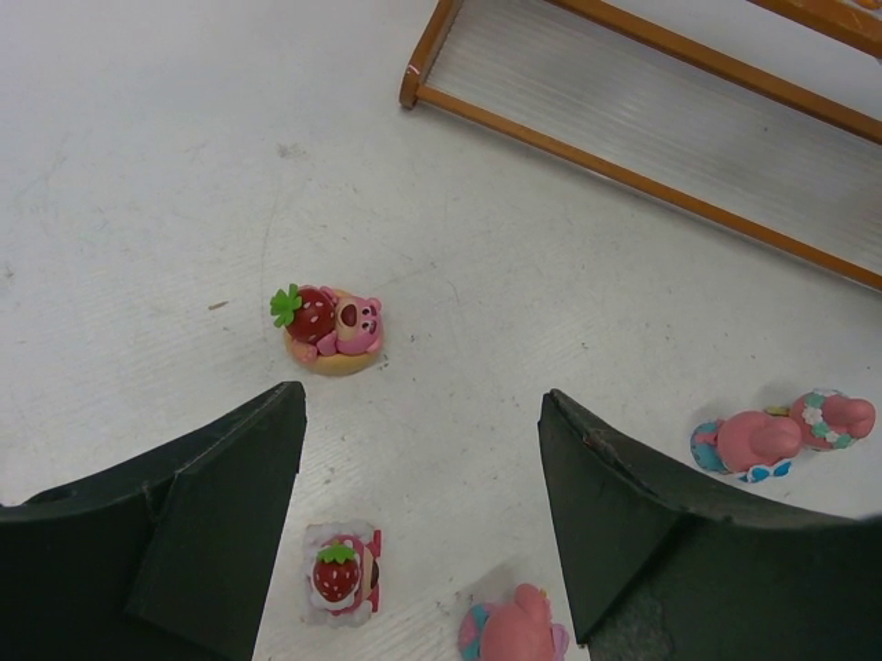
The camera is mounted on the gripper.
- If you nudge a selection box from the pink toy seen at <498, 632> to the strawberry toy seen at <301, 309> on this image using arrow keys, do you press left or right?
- left
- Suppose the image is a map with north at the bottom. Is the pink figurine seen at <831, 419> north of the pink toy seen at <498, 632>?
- no
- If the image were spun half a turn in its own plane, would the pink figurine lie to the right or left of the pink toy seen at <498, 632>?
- left
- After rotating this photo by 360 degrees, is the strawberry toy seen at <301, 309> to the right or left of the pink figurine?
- left
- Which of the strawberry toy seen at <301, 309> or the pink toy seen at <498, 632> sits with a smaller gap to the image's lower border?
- the pink toy
